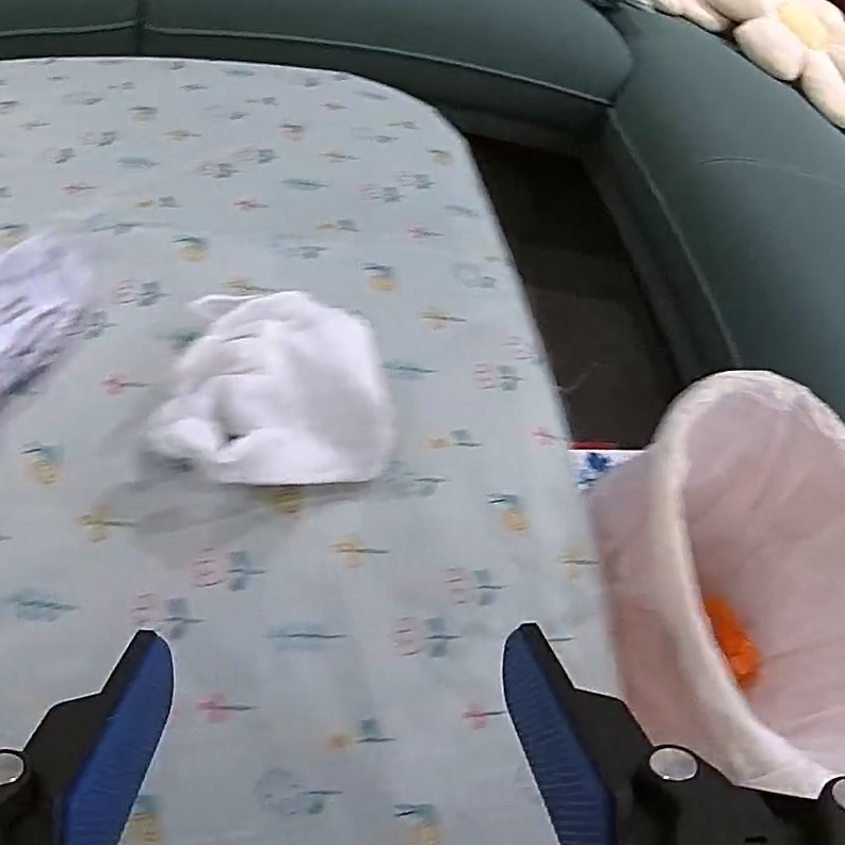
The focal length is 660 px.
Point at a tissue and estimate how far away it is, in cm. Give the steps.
Pixel: (279, 391)
Edges: (168, 394), (387, 384)
Apparent size = √((387 - 168)² + (394 - 384)²) = 219 px
Actual size ≈ 8.6 cm
Distance = focal length × actual size / apparent size = 660 × 8.6 / 219 = 25.9 cm
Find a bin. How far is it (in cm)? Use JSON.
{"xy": [775, 583], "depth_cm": 40.4}
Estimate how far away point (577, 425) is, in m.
0.897
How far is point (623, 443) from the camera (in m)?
0.902
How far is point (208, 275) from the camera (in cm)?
30.4
